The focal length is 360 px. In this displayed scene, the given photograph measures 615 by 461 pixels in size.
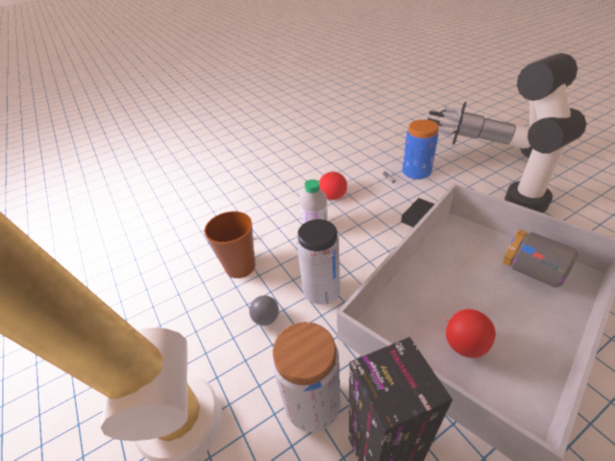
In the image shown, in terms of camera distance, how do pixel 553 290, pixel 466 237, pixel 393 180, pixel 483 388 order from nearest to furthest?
pixel 483 388 → pixel 553 290 → pixel 466 237 → pixel 393 180

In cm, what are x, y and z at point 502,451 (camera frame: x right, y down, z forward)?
(24.3, 27.7, 45.3)

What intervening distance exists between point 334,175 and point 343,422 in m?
0.51

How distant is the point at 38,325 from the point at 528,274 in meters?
0.68

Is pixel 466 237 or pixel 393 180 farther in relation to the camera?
pixel 393 180

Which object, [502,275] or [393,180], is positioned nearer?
[502,275]

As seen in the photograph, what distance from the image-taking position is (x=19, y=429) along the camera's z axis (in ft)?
1.71

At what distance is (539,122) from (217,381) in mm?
716

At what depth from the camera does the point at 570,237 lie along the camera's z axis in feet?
2.12

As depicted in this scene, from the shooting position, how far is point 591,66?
1.32m

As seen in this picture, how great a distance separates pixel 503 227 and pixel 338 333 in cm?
41.0

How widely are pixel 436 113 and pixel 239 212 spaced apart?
1.918 ft

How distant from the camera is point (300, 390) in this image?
39.9cm

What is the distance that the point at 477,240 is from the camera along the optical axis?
0.72 meters

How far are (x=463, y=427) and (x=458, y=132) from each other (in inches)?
26.97

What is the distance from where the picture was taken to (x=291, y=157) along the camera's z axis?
3.315 feet

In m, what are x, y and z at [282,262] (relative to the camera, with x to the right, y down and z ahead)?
(-0.051, 0.064, 0.722)

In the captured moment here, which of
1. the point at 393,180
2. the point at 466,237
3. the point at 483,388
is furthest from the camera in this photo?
the point at 393,180

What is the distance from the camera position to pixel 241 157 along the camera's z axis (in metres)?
1.03

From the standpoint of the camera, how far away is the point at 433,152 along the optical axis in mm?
845

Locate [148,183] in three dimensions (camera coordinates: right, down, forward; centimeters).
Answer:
(-42.5, -12.5, 96.8)

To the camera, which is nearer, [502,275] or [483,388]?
[483,388]

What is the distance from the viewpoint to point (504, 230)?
0.73m
